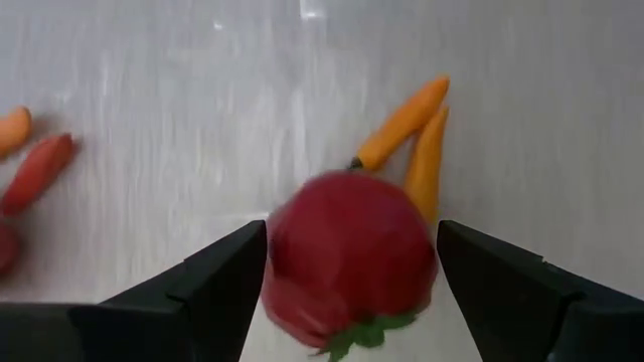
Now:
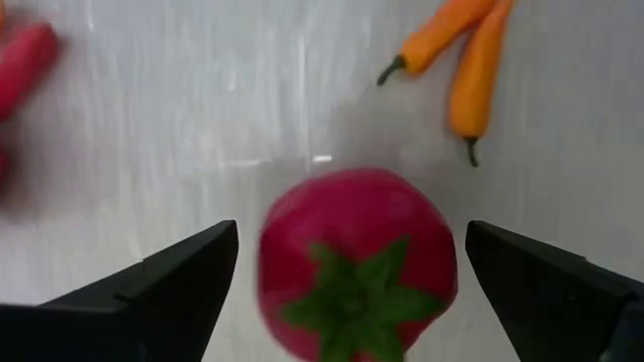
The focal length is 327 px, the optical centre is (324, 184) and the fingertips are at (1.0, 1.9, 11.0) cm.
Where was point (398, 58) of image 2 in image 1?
[355, 160]
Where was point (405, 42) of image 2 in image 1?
[358, 148]
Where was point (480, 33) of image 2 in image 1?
[423, 136]
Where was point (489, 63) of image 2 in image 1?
[432, 160]
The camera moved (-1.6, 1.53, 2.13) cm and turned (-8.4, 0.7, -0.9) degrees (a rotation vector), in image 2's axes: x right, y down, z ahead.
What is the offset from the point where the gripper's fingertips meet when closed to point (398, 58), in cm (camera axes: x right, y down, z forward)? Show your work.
Match in image 1: (355, 160)
Lens distortion: small
Without the rotation = (355, 160) rotated by (8.4, -0.7, 0.9) degrees = (352, 111)
Disparity in y = 111 − 58 = 53 px
Pixels from centre = 111 − 184 = -73 px
Depth = (focal length × move down − pixels from centre × move ahead) ÷ disparity = (327 × 1.53 − (-73) × 2.13) ÷ 53 = (500.31 − (-155.49)) ÷ 53 = 655.8 ÷ 53 = 12.4 cm
Right of the camera = (x − centre x) × depth ÷ focal length = (398 − 324) × 12.4 ÷ 327 = 2.8 cm
Down from the camera = (y − centre y) × depth ÷ focal length = (58 − 184) × 12.4 ÷ 327 = -4.8 cm
From the fingertips = (right, down, depth) − fingertips = (2.8, -4.8, 12.4) − (1.0, 1.9, 11.0) = (1.8, -6.7, 1.4) cm
Between the fingers? no
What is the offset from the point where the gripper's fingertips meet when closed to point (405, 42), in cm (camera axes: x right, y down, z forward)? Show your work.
Match in image 1: (358, 148)
Lens distortion: small
Without the rotation = (358, 148) rotated by (8.4, -0.7, 0.9) degrees = (356, 99)
Disparity in y = 99 − 42 = 57 px
Pixels from centre = 99 − 184 = -85 px
Depth = (focal length × move down − pixels from centre × move ahead) ÷ disparity = (327 × 1.53 − (-85) × 2.13) ÷ 57 = (500.31 − (-181.05)) ÷ 57 = 681.36 ÷ 57 = 12.0 cm
Right of the camera = (x − centre x) × depth ÷ focal length = (405 − 324) × 12.0 ÷ 327 = 3.0 cm
Down from the camera = (y − centre y) × depth ÷ focal length = (42 − 184) × 12.0 ÷ 327 = -5.2 cm
From the fingertips = (right, down, depth) − fingertips = (3.0, -5.2, 12.0) − (1.0, 1.9, 11.0) = (2.0, -7.1, 1.0) cm
Between the fingers? no
